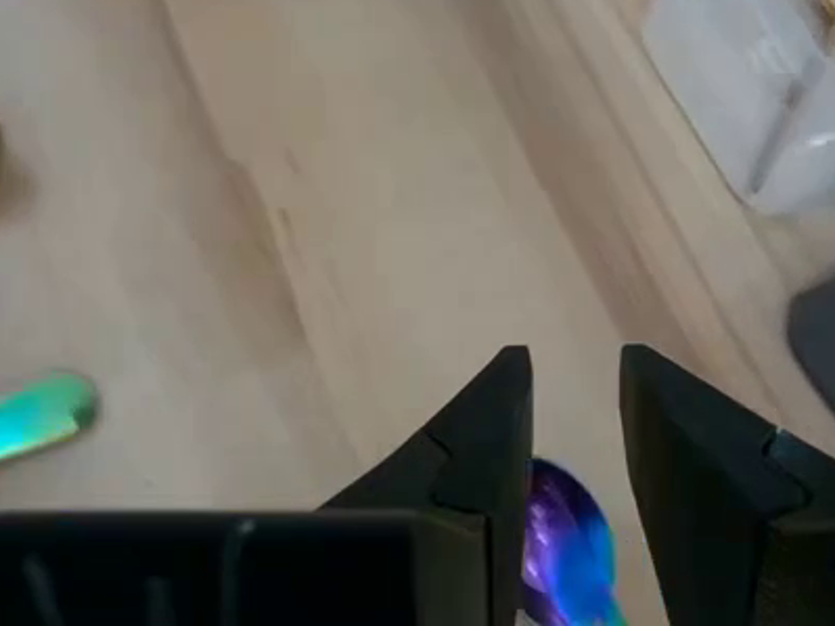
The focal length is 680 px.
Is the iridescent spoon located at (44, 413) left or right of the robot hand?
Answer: Left
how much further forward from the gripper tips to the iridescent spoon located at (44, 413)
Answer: Approximately 2.7 in
